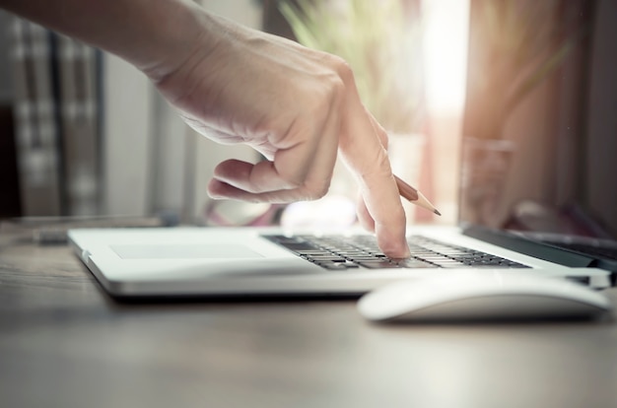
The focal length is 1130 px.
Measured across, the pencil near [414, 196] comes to 0.7 cm.
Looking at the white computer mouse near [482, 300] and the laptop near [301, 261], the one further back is the laptop.
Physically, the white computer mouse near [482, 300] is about 9.8 cm in length.
